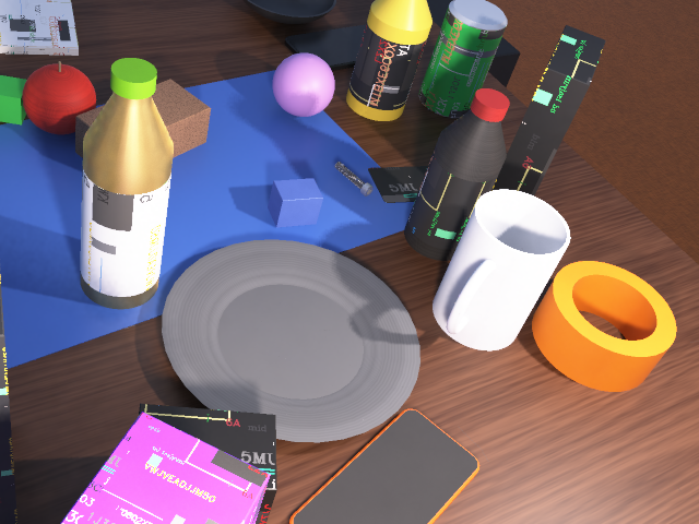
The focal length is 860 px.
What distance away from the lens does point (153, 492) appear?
37.2 centimetres

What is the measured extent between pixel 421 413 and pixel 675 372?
260 millimetres

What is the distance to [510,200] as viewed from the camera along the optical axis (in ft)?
2.38

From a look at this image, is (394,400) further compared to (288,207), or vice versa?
(288,207)

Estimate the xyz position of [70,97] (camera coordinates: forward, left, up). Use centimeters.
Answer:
(77.6, 25.6, 15.1)

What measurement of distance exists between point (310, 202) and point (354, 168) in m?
0.12

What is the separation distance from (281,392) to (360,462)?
82 millimetres

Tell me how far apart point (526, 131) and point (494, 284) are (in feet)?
0.56

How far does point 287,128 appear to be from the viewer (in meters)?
0.91

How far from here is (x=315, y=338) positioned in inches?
27.63

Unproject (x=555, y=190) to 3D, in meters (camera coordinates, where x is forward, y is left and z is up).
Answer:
(0.940, -0.223, 0.078)

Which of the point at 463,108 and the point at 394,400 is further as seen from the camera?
the point at 463,108

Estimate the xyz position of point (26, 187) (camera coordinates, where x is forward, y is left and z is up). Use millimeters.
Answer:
(754, 288, 67)

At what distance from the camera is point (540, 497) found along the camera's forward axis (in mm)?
649

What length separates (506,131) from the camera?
3.290ft

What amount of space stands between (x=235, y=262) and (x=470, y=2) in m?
0.42

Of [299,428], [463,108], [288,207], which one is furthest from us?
[463,108]

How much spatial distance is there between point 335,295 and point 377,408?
123 millimetres

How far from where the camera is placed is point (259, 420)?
1.850 ft

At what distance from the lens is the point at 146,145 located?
58.4 centimetres

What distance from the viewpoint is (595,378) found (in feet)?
2.41

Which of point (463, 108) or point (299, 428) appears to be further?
point (463, 108)

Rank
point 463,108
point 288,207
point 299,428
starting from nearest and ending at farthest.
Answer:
1. point 299,428
2. point 288,207
3. point 463,108
